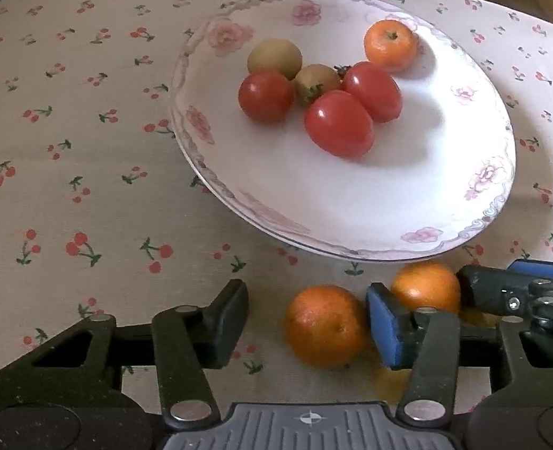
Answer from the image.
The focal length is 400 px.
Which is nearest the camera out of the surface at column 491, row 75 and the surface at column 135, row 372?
The surface at column 135, row 372
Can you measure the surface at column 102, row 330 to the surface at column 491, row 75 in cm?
Approx. 30.6 cm
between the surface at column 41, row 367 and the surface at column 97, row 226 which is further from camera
The surface at column 97, row 226
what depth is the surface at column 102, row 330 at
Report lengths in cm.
Approx. 9.1 cm
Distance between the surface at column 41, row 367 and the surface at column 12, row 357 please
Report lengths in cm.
Approx. 10.9 cm
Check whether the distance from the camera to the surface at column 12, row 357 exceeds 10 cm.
Yes
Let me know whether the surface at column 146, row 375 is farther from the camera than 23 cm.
No
